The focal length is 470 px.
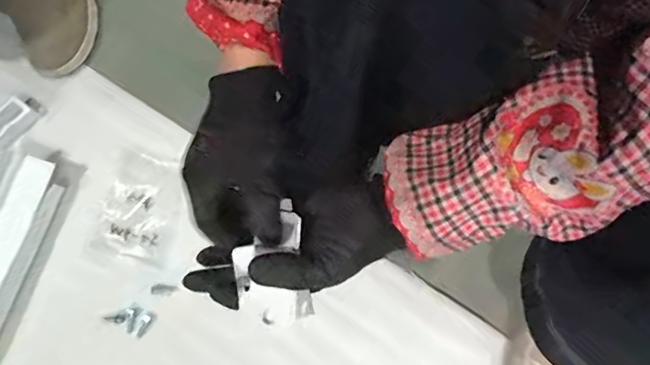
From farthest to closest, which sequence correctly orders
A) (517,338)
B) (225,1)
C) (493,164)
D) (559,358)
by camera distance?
(517,338), (559,358), (225,1), (493,164)

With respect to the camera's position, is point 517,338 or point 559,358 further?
point 517,338

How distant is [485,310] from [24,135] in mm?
621

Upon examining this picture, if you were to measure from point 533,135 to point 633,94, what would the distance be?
55 mm

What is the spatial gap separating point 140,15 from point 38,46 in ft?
0.603

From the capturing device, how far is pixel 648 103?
0.245m

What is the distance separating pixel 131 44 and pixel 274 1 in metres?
0.524

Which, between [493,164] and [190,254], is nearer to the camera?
[493,164]

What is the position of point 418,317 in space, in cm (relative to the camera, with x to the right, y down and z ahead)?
(11.4, 16.4, 57.5)

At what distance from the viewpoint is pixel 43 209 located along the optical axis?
1.865ft

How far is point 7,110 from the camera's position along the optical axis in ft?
1.980

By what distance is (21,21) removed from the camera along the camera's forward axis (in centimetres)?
62.9

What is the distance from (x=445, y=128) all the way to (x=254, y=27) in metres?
0.153

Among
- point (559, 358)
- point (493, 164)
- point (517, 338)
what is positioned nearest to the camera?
point (493, 164)

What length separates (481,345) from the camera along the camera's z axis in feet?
1.823

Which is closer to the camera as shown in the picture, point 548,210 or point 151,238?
point 548,210

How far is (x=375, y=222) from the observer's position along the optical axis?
1.108ft

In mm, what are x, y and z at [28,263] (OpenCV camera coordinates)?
(-354, 96, 565)

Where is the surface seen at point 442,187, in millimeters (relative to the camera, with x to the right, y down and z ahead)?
(74, 3, 300)

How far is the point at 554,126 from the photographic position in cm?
27.6

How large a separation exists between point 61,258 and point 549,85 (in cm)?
56.7

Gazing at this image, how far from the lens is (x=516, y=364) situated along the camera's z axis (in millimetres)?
543

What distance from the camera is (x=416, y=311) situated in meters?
0.577
